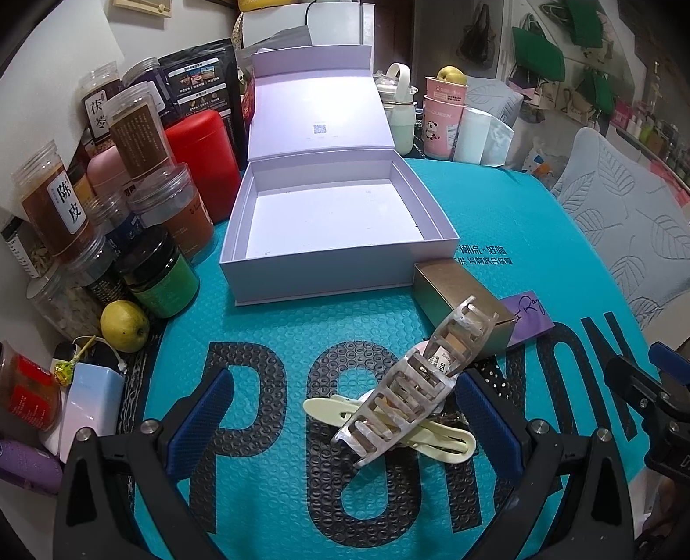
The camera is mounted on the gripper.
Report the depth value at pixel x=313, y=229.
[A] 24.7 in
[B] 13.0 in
[B] 13.0 in
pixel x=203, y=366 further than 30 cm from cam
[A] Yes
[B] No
[B] No
